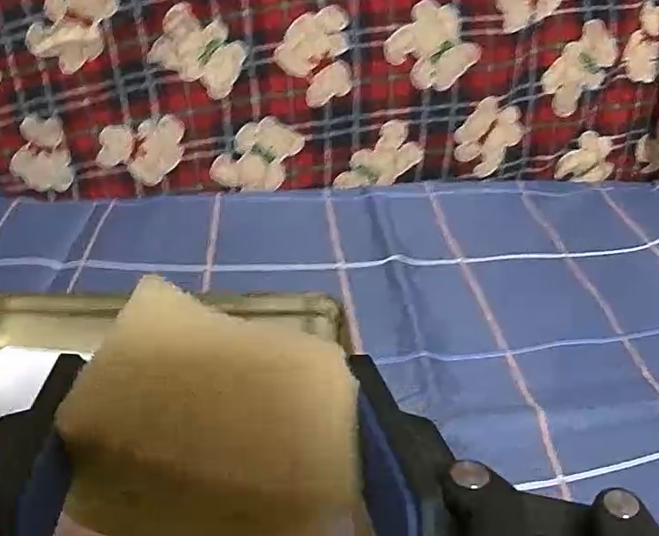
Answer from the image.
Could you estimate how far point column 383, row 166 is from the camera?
Somewhere near 47 cm.
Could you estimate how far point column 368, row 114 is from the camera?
Somewhere near 43 cm.
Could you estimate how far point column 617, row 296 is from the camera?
Somewhere near 35 cm.
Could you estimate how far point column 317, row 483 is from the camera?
Somewhere near 9 cm.
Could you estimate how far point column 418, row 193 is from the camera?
Somewhere near 45 cm.
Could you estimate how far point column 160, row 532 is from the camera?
Somewhere near 10 cm.
